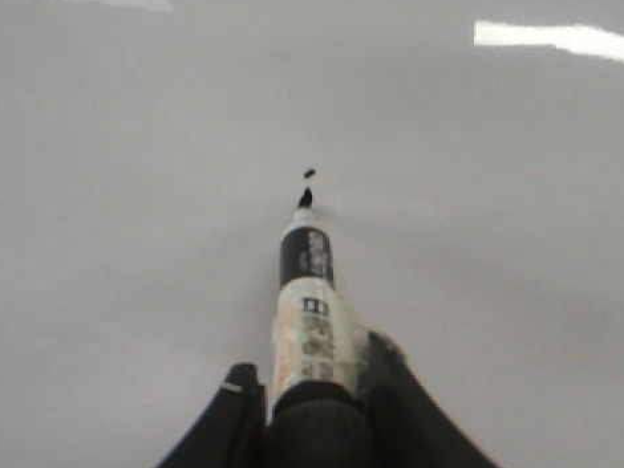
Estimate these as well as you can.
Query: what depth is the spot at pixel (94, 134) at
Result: 8.7 inches
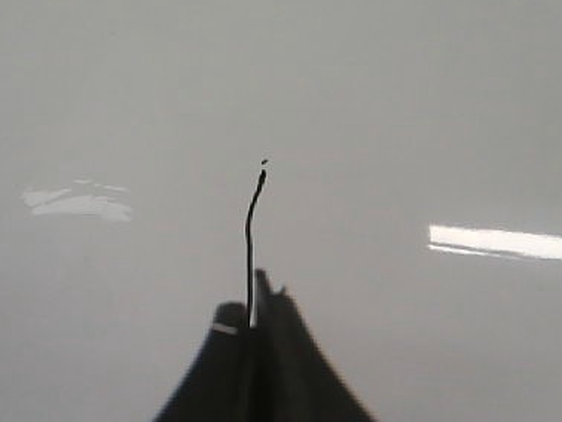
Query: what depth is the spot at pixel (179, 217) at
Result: 18.4 inches
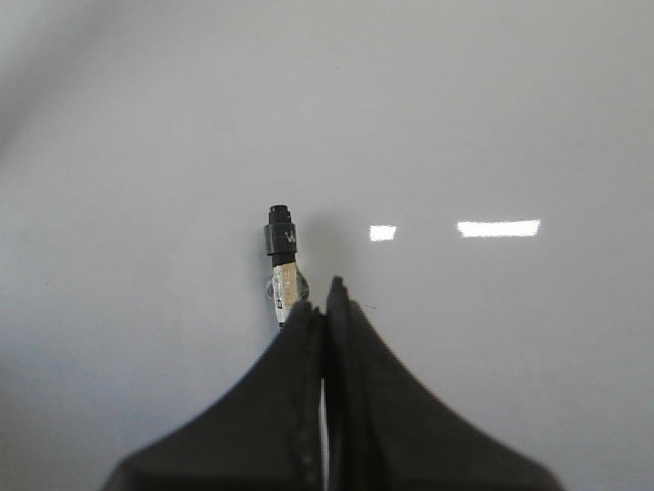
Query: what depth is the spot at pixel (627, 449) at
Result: 13.7 inches
